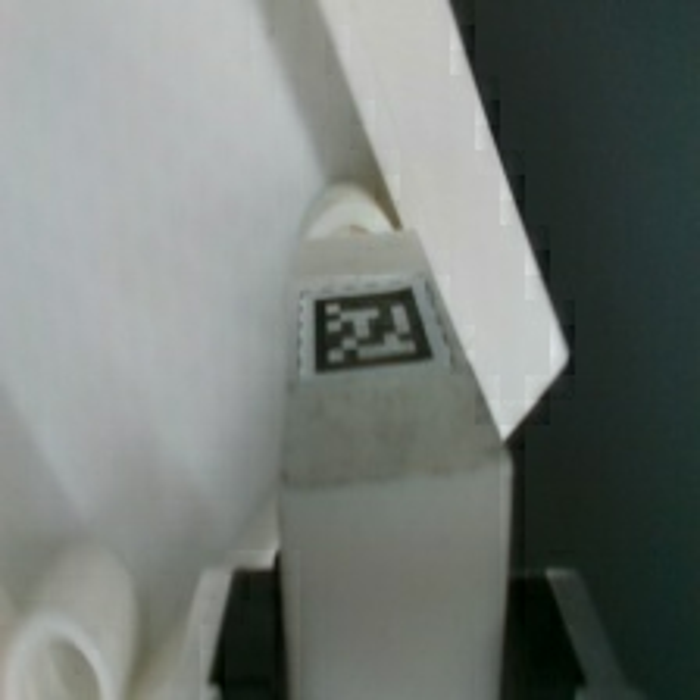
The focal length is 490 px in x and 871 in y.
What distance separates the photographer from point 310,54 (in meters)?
0.15

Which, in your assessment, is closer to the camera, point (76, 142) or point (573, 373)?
point (76, 142)

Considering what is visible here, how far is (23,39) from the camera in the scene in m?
0.15

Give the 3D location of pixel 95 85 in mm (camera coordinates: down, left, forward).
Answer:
(-44, 79, 151)

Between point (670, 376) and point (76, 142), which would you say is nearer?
point (76, 142)

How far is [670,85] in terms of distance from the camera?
162mm

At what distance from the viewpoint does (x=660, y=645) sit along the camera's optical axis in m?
0.20

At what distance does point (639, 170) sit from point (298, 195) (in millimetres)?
113

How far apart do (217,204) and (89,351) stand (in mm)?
52

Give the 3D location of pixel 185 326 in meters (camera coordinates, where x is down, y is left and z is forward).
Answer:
(-0.003, 0.056, 0.164)

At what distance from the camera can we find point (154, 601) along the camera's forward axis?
0.18m

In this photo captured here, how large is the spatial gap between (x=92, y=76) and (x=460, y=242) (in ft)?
0.38

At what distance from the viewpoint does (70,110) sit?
5.99 inches

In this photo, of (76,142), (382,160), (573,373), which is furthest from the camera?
(573,373)

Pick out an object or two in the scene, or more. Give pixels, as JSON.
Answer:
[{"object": "held leg", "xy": [382, 439]}]

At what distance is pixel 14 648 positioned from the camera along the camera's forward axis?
0.510 ft

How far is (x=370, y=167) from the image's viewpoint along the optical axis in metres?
0.16
